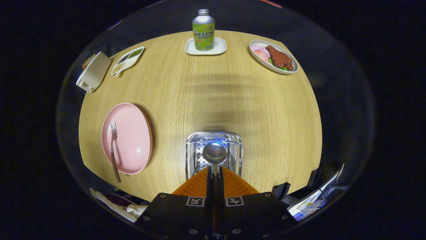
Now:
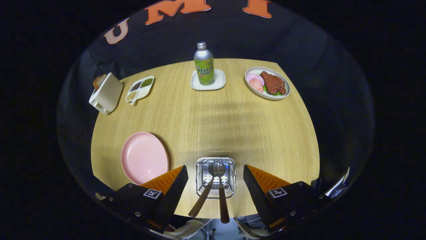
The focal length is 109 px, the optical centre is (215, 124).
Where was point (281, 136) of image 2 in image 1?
[288, 113]
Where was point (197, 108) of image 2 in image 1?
[190, 74]
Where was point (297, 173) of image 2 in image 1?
[300, 159]
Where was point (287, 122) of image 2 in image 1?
[294, 99]
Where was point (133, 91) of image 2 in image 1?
[120, 63]
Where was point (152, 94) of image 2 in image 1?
[140, 63]
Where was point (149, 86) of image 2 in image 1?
[137, 55]
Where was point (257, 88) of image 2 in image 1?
[263, 59]
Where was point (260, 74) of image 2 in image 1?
[265, 47]
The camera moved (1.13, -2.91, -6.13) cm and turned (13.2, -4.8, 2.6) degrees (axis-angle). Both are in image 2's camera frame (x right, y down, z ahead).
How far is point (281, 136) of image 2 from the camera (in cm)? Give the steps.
In image 1: (288, 113)
Lens distortion: too large to triangulate
Estimated depth ≈ 29.1 cm
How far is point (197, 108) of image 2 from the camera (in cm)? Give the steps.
In image 1: (190, 74)
Lens distortion: too large to triangulate
Estimated depth ≈ 35.1 cm
